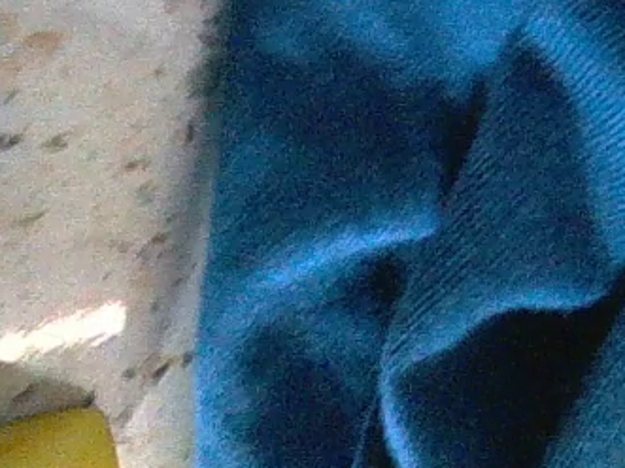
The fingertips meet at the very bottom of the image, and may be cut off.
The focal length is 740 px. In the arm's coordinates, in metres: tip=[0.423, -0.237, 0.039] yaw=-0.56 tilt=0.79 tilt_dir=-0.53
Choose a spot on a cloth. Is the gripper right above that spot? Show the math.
Cloth: at (618, 19)
Where the gripper would land: (359, 404)
Error right in the image: about 0.021 m
Error up in the image: about 0.052 m
Image right, in the arm's axes = (cos(yaw), sin(yaw)) = (cos(-0.56), sin(-0.56)) = (0.847, -0.531)
Image up, in the arm's axes = (-sin(yaw), cos(yaw)) = (0.531, 0.847)
Move = error right * image right + error up * image up = 0.021 * (0.847, -0.531) + 0.052 * (0.531, 0.847) = (0.045, 0.033) m
Goal = tip + move = (0.423, -0.237) + (0.045, 0.033) = (0.468, -0.204) m
Distance to move = sqrt(0.045^2 + 0.033^2) = 0.056 m
Lined up (within 0.02 m)? 0.056 >= 0.02, so no
